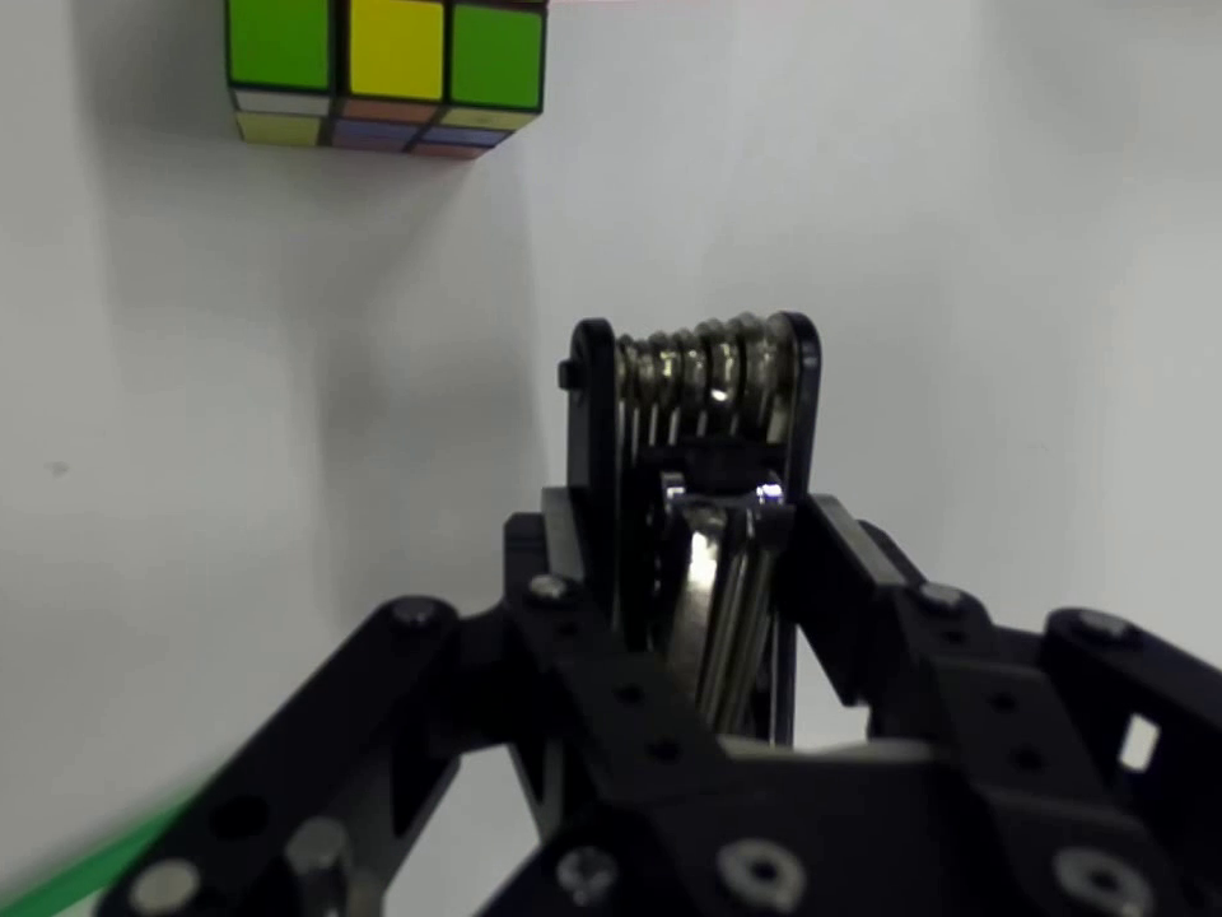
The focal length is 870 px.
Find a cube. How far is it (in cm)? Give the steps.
Location: (362, 74)
Opposite edges: (229, 79), (542, 79)
Span in pixels = 542 - 229 = 313 px
True span ≈ 5.2 cm
Distance from the camera = focal length × true span / span in pixels = 870 × 5.2 / 313 = 14.5 cm
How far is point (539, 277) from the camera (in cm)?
21.1
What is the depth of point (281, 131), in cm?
17.5
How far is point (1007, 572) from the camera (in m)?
0.259
